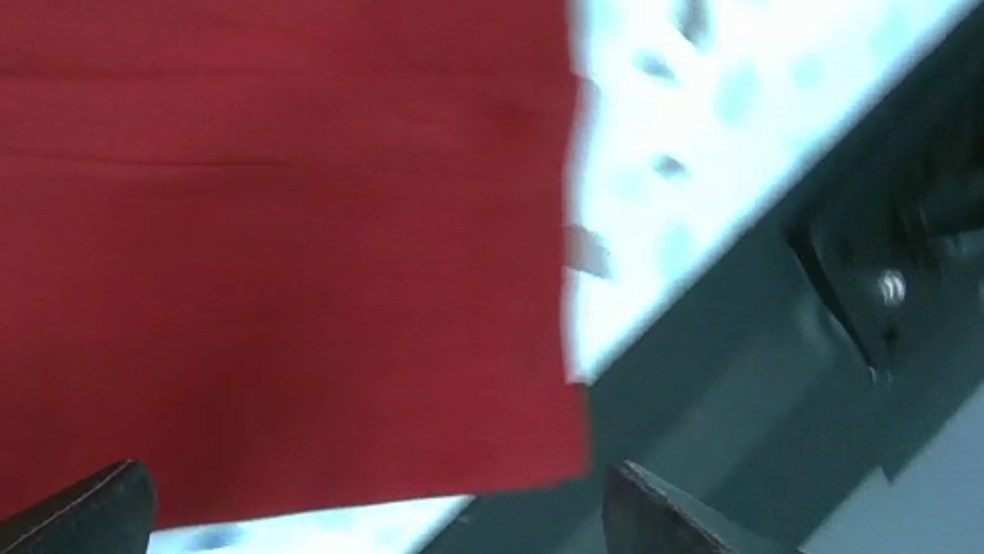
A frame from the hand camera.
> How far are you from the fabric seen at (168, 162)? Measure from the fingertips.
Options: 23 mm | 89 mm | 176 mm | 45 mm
89 mm
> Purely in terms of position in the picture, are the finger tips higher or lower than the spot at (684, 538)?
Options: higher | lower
higher
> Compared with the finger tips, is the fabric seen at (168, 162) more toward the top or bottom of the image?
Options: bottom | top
top
